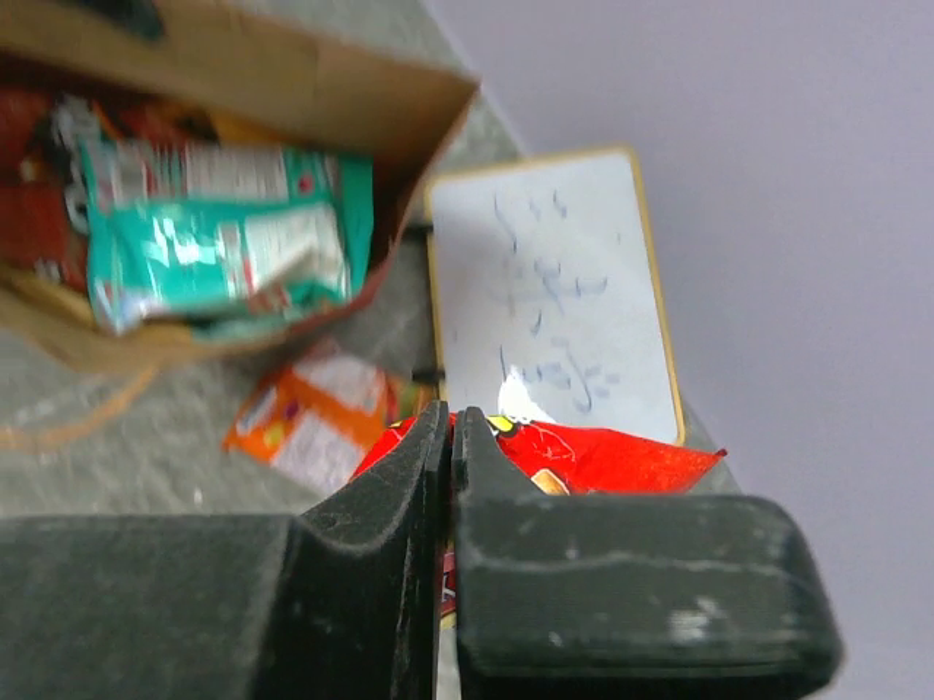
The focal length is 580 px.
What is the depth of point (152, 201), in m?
0.343
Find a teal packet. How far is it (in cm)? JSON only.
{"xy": [206, 229], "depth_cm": 34.8}
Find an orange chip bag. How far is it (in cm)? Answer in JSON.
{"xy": [315, 416], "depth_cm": 46.2}
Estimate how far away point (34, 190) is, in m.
0.313
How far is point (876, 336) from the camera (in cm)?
48.7
